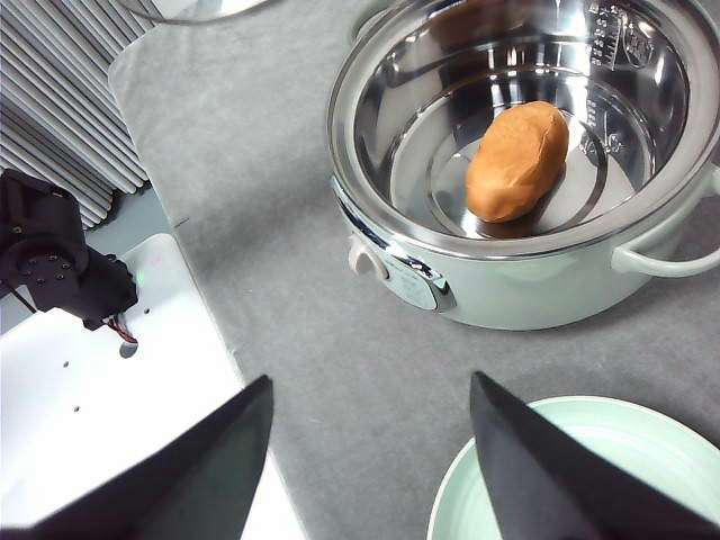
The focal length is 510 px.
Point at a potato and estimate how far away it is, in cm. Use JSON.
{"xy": [515, 165], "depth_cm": 33.1}
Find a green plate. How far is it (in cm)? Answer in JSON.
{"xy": [636, 438], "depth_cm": 32.6}
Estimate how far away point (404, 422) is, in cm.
38.2
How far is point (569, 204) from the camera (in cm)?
37.8
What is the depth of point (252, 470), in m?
0.106
